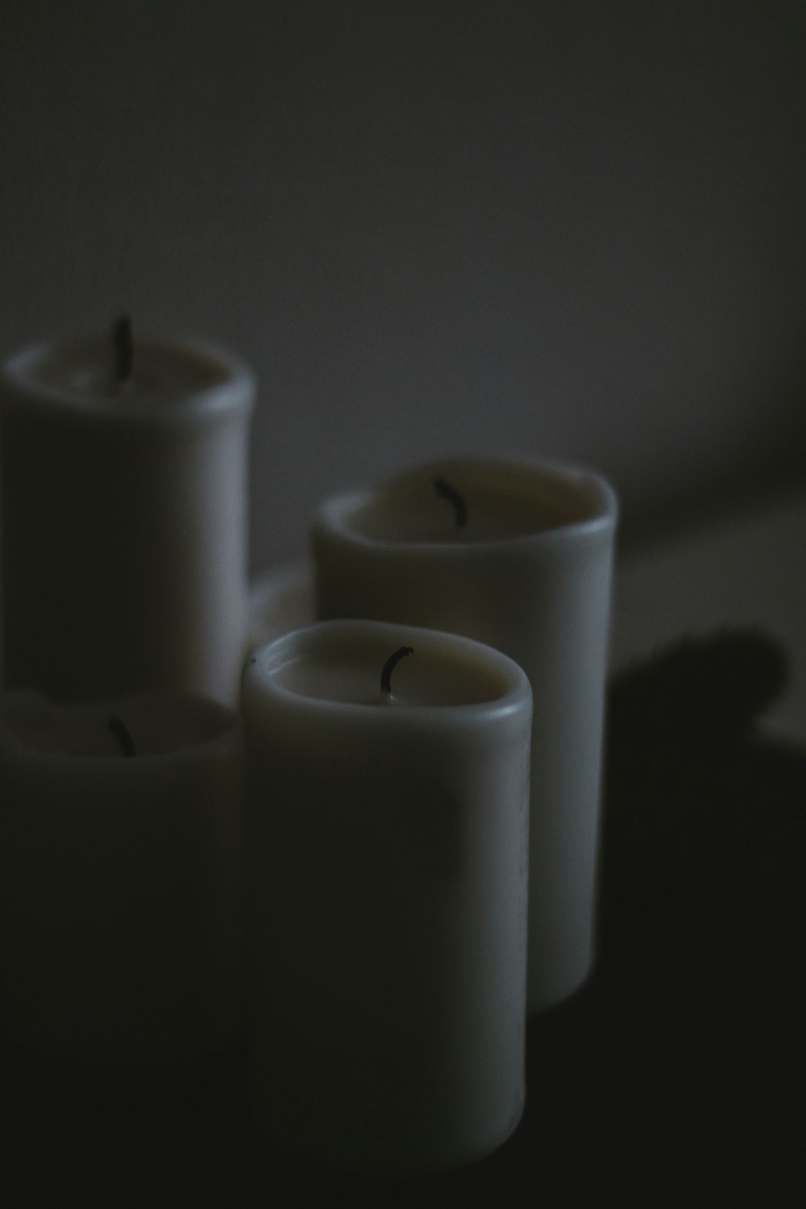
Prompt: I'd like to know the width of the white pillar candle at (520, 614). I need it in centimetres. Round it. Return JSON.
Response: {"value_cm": 7}

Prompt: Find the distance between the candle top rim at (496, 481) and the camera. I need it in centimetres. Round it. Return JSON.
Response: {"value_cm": 52}

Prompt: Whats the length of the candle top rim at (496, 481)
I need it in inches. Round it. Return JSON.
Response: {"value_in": 3}

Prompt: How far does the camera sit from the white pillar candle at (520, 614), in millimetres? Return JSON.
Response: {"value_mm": 475}

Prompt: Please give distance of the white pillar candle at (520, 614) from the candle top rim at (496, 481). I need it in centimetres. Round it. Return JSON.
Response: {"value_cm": 6}

